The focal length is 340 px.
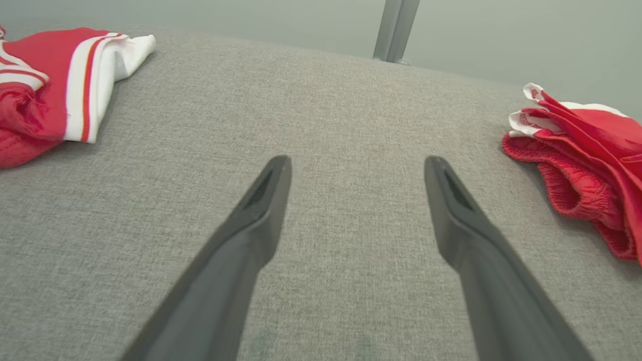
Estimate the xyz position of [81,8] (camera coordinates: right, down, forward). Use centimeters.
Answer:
(-49.8, -35.8, 68.0)

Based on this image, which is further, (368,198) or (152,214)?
(368,198)

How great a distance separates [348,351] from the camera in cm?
16.3

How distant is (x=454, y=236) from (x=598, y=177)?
8.02 inches

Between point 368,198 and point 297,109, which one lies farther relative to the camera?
point 297,109

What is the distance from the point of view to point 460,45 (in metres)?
0.70

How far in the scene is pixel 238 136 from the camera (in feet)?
0.82

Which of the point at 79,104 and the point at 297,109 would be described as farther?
the point at 297,109

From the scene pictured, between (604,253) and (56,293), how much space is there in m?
0.32

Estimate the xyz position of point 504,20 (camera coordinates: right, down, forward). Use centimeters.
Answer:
(39.5, -34.5, 65.1)

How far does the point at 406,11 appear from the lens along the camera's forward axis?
0.65 m

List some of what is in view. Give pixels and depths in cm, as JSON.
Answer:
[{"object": "garment", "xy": [626, 186], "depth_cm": 19.9}]

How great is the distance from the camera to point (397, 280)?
187 mm

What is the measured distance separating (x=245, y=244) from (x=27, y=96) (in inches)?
8.73

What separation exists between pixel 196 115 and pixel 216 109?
0.02m

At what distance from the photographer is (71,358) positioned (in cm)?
15.1

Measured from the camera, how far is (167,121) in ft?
0.83

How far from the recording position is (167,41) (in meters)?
0.36
